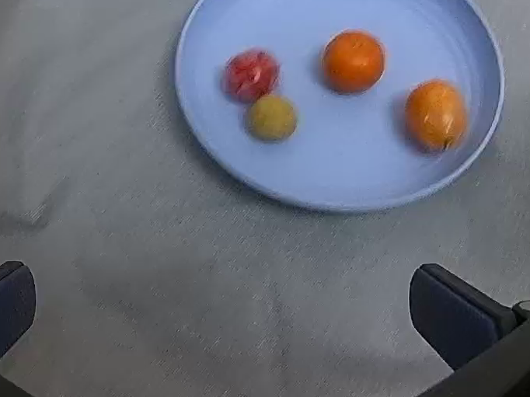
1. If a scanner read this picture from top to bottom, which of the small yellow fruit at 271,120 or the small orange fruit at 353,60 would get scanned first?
the small orange fruit
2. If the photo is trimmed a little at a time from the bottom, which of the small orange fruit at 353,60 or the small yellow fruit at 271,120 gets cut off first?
the small yellow fruit
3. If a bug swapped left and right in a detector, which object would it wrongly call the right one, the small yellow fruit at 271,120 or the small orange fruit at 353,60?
the small yellow fruit
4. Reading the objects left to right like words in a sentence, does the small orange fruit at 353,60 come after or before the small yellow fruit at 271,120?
after
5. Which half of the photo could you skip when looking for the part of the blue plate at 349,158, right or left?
left
